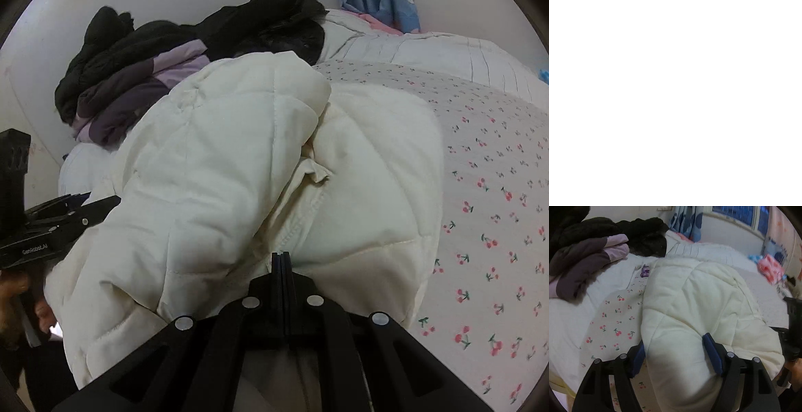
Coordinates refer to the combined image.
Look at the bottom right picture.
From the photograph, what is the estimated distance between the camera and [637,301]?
23.7 centimetres

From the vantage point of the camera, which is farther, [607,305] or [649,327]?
[607,305]

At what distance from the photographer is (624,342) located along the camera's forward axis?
0.161m

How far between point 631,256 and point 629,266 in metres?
0.080

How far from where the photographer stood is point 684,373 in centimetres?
8.1

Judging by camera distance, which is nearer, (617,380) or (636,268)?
(617,380)

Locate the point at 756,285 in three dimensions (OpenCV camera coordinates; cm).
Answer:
(48.9, -16.1, 42.0)

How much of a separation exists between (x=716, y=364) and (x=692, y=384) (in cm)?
3.0

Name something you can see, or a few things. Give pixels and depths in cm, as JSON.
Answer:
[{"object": "white padded coat", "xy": [691, 309], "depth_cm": 14.0}]

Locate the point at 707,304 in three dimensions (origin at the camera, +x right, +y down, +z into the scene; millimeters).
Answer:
(49, -12, 147)

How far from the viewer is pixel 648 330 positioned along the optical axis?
114 millimetres

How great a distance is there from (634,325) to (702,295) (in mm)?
149

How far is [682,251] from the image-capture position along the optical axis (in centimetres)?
60.1

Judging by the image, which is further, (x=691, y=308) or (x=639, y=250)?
(x=639, y=250)

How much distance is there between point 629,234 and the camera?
1.157ft

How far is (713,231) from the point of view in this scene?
2.386 feet

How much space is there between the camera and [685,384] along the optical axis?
74 millimetres
